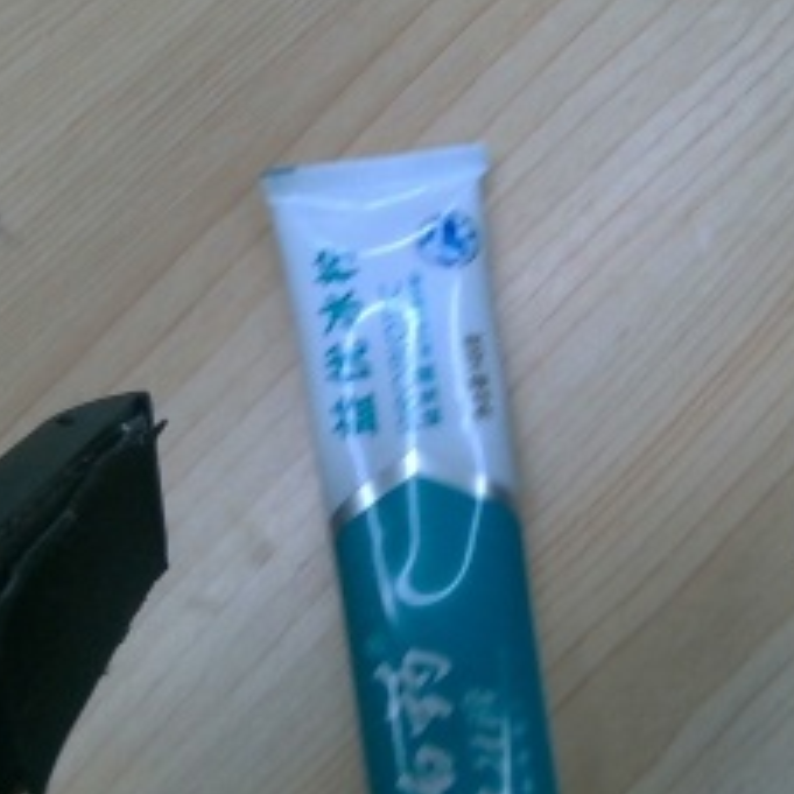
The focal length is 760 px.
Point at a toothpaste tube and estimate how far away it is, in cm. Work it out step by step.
Pixel: (417, 487)
Endpoints: (322, 492), (513, 471)
Size in pixels = sqrt((513 - 322)^2 + (492 - 471)^2) = 192 px
Physical size: about 3.5 cm
Depth = focal length * physical size / size in pixels = 760 * 3.5 / 192 = 13.9 cm
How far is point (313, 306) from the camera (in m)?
0.147
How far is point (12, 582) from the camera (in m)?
0.064
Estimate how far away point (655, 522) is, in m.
0.147
